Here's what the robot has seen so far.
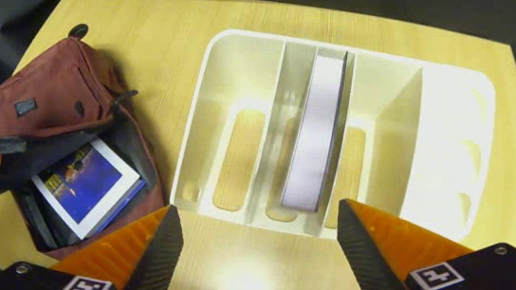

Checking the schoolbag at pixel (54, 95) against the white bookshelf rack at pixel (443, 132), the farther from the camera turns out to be the schoolbag.
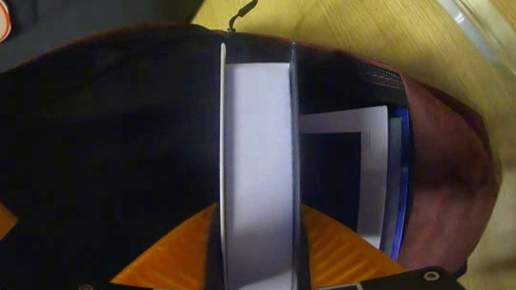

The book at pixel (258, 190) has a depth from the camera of 12.9 cm.
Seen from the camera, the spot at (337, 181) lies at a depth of 23.3 cm.
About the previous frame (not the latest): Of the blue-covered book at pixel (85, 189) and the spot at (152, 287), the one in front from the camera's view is the spot at (152, 287).
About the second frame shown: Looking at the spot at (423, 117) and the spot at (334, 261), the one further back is the spot at (423, 117).
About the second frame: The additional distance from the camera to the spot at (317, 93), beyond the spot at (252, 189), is 11.3 cm.
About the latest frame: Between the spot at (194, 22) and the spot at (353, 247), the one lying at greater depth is the spot at (194, 22).
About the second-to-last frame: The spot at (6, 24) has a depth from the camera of 52.9 cm.
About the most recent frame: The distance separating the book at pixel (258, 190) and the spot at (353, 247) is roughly 4.8 cm.
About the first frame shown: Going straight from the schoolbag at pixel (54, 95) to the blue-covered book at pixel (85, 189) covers 17.7 cm.
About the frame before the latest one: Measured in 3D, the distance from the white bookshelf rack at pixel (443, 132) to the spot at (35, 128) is 57.9 cm.
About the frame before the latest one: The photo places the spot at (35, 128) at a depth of 40.9 cm.
